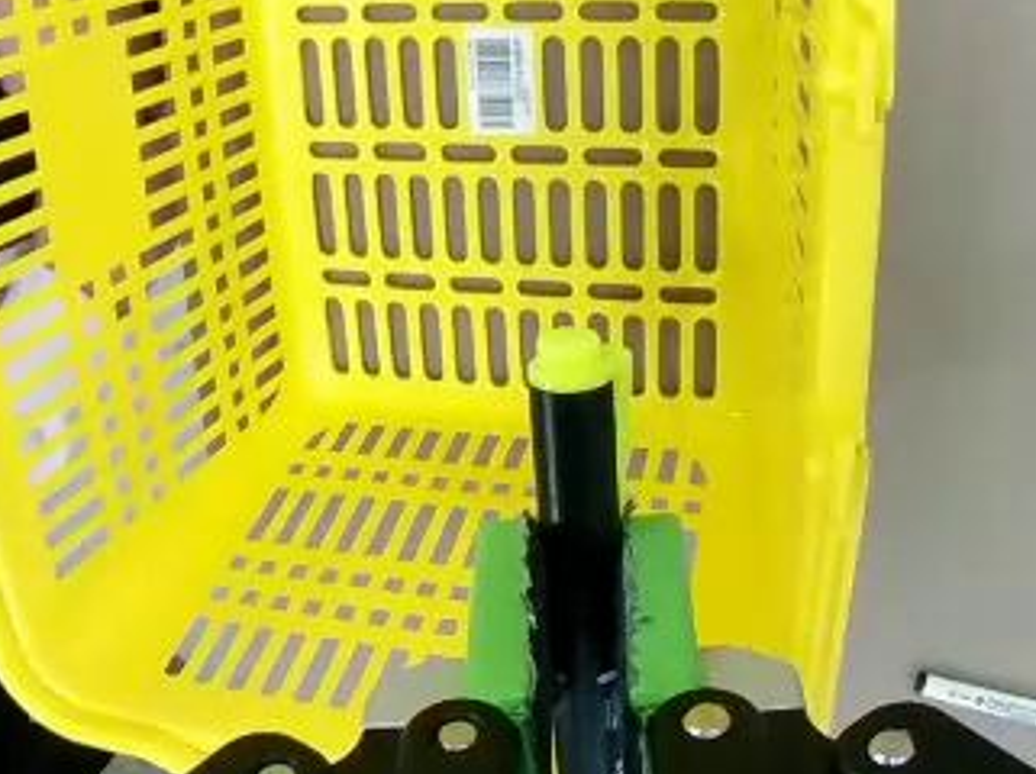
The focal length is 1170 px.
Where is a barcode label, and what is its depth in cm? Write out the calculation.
Location: (498, 56)
Edge pixels: (501, 33), (501, 133)
Span in pixels = 133 - 33 = 100 px
Real span ≈ 3.7 cm
Depth = focal length × real span / span in pixels = 1170 × 3.7 / 100 = 43.3 cm
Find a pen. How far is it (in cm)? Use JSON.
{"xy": [1015, 707], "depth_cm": 46.8}
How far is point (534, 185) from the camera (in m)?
0.44
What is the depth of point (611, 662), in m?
0.14
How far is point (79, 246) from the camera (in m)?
0.35
